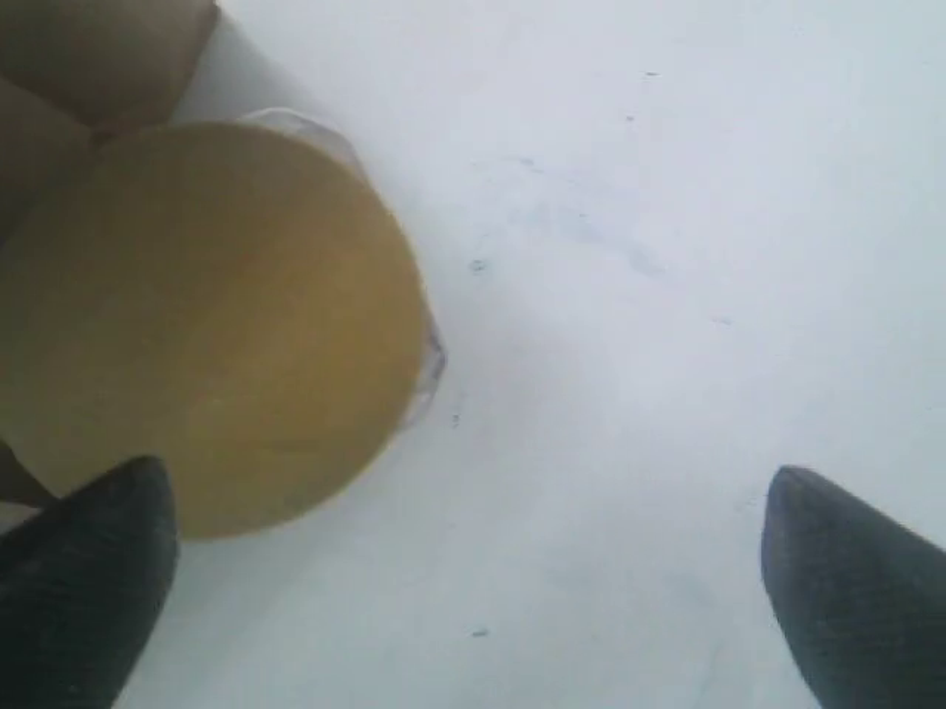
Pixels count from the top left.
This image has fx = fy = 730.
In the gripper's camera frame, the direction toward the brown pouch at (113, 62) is up.
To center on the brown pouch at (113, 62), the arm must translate left.
